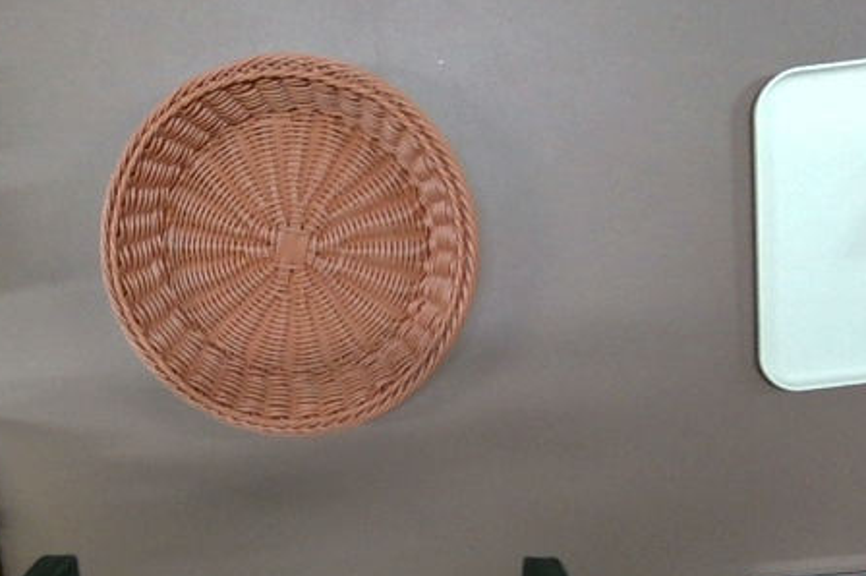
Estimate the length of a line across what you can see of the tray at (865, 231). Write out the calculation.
Physical size ≈ 26.4 cm
Edge pixels: (865, 60), (865, 381)
Size in pixels = 381 - 60 = 321 px
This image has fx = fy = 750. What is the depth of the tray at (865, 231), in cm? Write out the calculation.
Distance = focal length × physical size / size in pixels = 750 × 26.4 / 321 = 61.7 cm
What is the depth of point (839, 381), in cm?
64.0
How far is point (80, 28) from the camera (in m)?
0.602
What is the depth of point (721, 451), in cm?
65.7
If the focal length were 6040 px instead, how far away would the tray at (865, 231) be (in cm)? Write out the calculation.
Distance = focal length × physical size / size in pixels = 6040 × 26.4 / 321 = 496.7 cm
